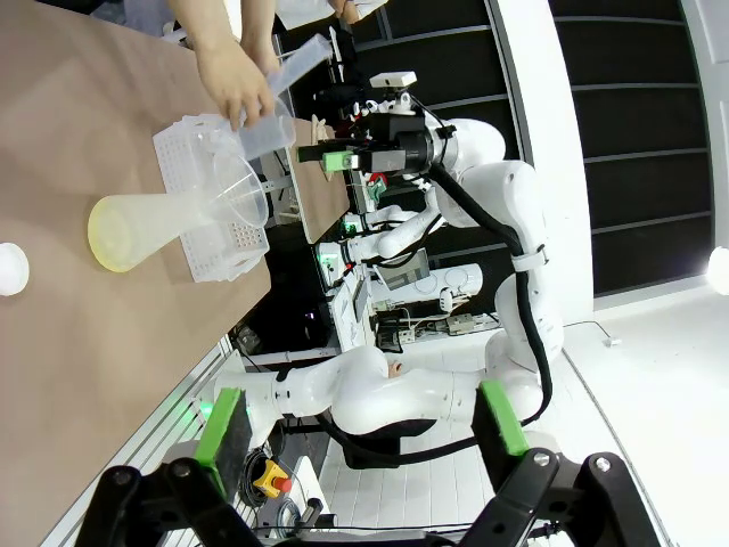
Between the spot at pixel <227, 365> and the flask at <142, 226>, what's the distance?
a) 0.88 m b) 0.57 m
b
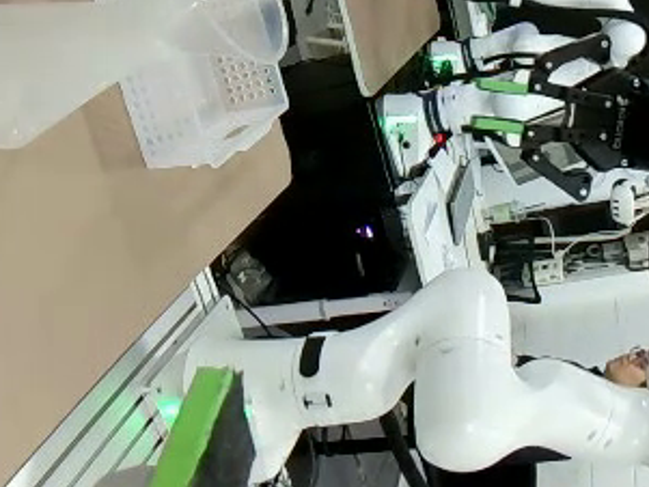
Between the spot at pixel <525, 261> and the flask at <26, 70>, what's the distance?
a) 4.12 m b) 8.49 m
a
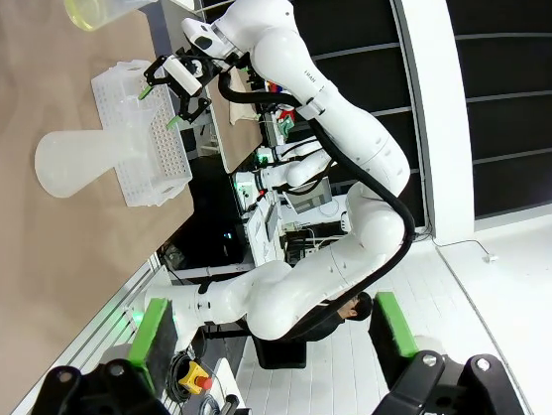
Between the spot at pixel <505, 140> and the spot at pixel <544, 95>, what's the distance?
a) 2.17 m b) 1.01 m c) 4.65 m
b
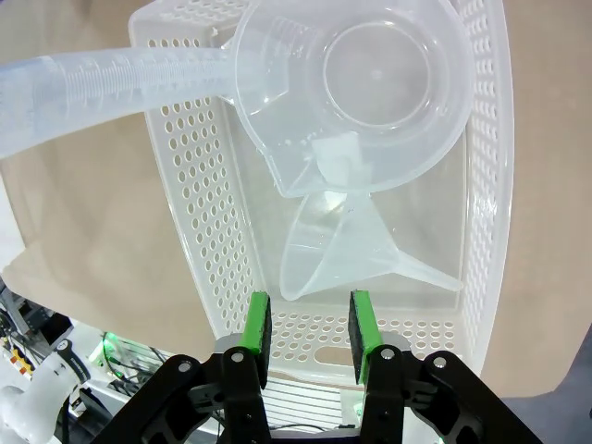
Between the tall graduated cylinder at <84, 88> and the spot at pixel <423, 38>, what's the distance?
a) 0.91 m b) 0.43 m c) 0.21 m d) 0.10 m
c
